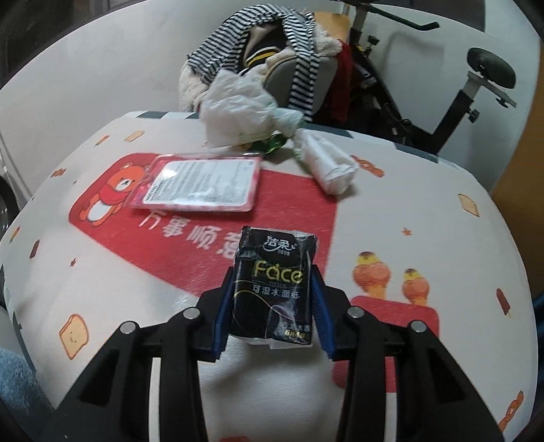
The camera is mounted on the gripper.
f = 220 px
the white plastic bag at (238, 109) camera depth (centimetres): 24
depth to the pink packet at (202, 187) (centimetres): 23
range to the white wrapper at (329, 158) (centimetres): 23
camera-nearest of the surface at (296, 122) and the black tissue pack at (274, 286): black tissue pack at (274, 286)
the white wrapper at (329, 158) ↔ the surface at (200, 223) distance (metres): 0.15
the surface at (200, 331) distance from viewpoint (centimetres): 7
